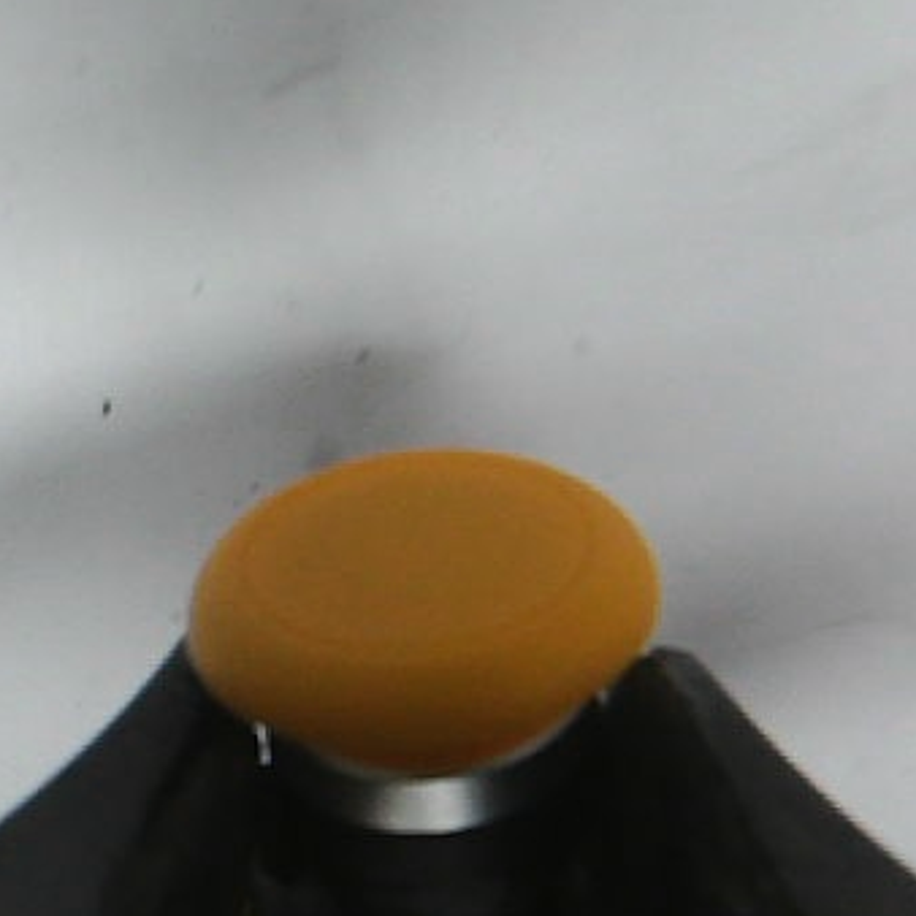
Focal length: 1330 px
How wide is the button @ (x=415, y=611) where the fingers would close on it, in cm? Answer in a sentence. A grasp on the button @ (x=415, y=611) requires a jaw opening of about 3.9 centimetres.
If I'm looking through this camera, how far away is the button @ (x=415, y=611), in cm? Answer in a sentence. In this image, the depth of the button @ (x=415, y=611) is roughly 10.5 centimetres.
